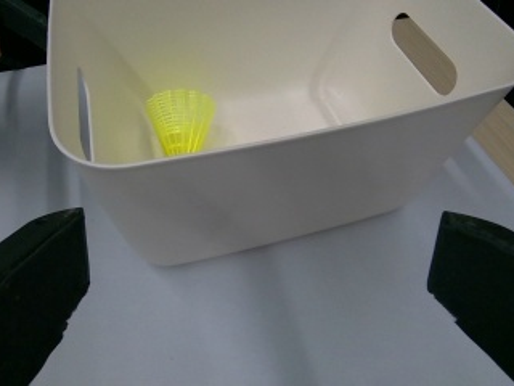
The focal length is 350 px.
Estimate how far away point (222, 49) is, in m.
0.32
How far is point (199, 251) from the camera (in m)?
0.26
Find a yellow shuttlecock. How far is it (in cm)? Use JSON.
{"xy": [180, 121], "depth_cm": 30.4}
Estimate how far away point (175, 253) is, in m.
0.25
